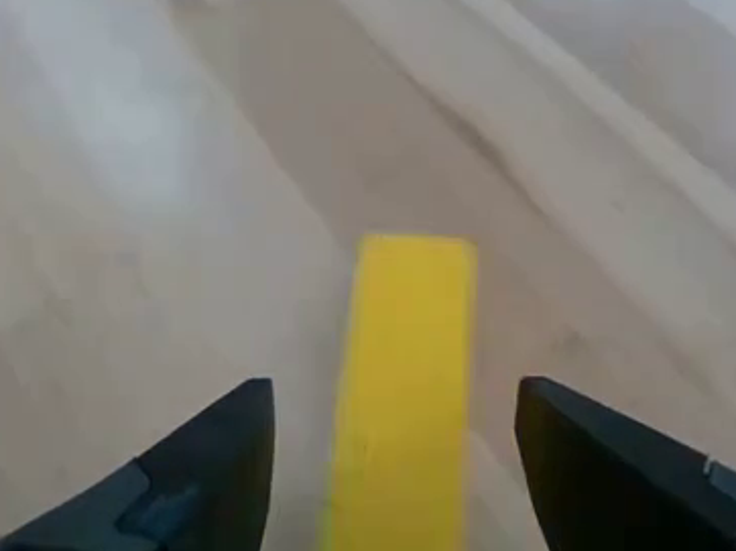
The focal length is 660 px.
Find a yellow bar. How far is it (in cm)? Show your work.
Location: (393, 517)
Endpoints: (337, 417), (464, 435)
Size in pixels = √((464 - 337)² + (435 - 417)²) = 128 px
True size ≈ 2.4 cm
Depth = focal length · true size / size in pixels = 660 · 2.4 / 128 = 12.4 cm
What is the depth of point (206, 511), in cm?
6.9
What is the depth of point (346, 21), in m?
0.216
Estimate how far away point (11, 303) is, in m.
0.162
